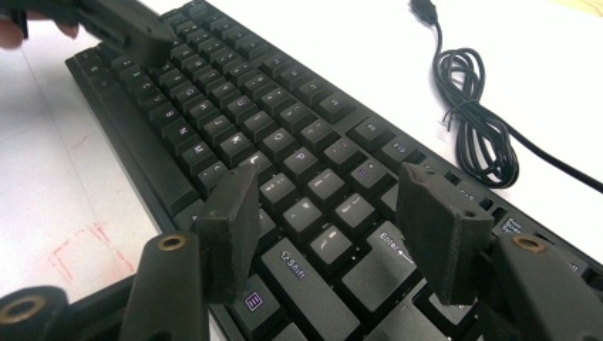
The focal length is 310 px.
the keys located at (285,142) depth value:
16 cm
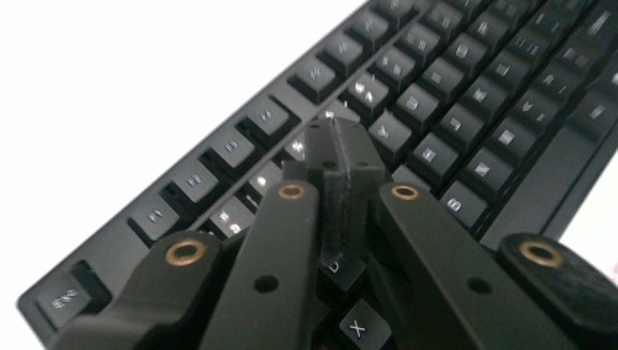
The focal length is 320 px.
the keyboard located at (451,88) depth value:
13 cm
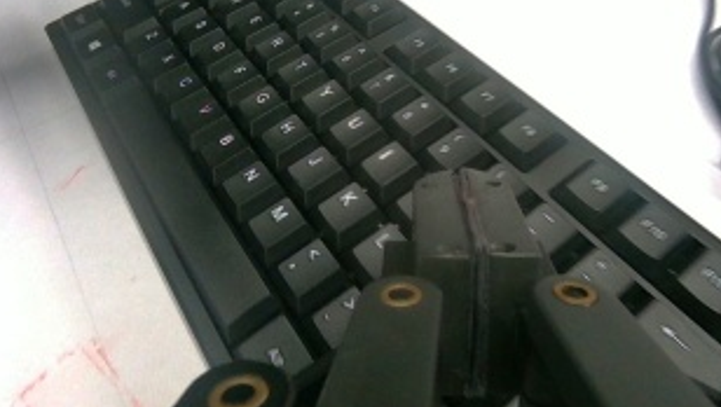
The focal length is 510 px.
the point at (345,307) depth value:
14 cm
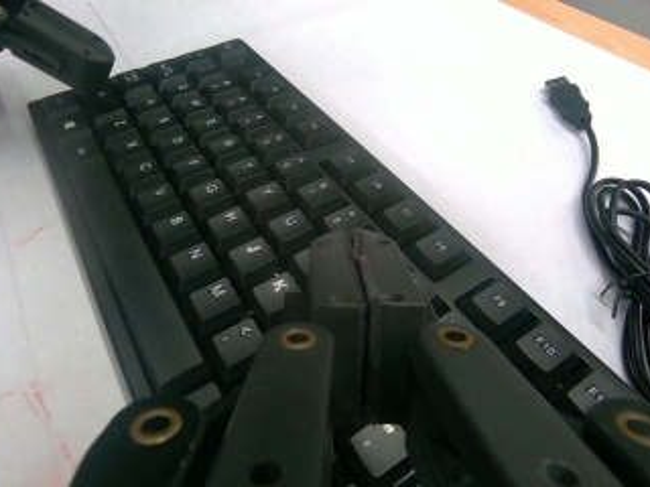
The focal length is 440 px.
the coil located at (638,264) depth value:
18 cm
